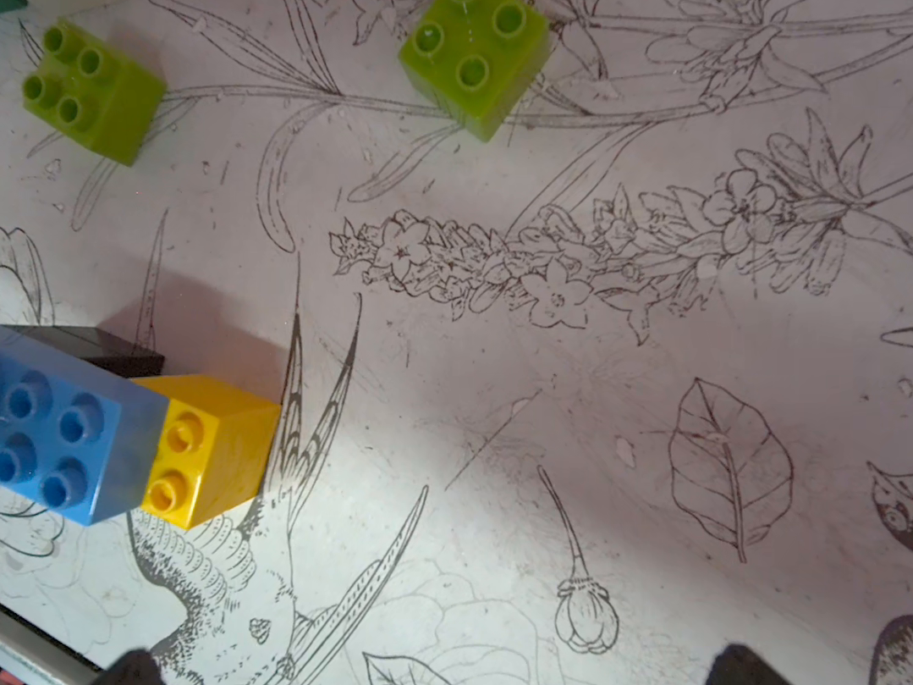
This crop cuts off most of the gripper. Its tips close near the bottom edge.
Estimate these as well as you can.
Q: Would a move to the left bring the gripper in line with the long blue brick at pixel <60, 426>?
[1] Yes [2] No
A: [1]
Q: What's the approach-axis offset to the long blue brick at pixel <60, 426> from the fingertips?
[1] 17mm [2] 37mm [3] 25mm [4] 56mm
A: [4]
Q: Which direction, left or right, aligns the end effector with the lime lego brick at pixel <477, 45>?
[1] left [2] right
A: [2]
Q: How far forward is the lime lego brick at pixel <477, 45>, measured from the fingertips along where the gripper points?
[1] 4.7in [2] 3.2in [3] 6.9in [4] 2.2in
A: [1]
